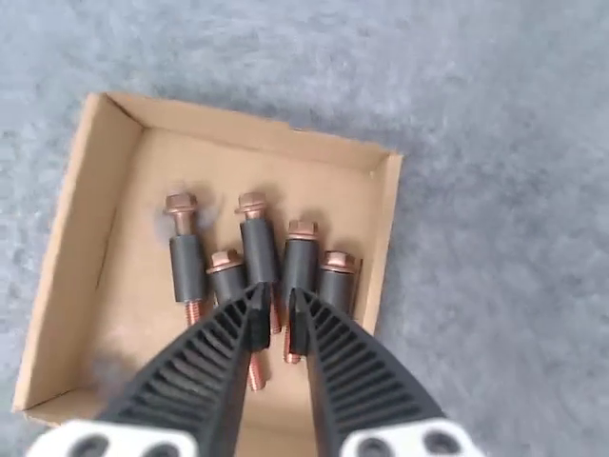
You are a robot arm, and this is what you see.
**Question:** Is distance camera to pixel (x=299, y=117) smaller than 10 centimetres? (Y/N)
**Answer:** N.

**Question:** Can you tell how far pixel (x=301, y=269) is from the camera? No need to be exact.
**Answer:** Approx. 23 centimetres.

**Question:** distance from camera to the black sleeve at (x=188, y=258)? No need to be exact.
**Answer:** Approx. 23 centimetres.

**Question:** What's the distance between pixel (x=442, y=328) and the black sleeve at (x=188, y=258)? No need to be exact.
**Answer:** Approx. 14 centimetres.

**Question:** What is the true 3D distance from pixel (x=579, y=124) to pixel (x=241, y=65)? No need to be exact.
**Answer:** Approx. 20 centimetres.

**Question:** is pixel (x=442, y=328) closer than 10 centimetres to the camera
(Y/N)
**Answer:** N.

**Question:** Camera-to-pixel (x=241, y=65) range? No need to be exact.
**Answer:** Approx. 26 centimetres.

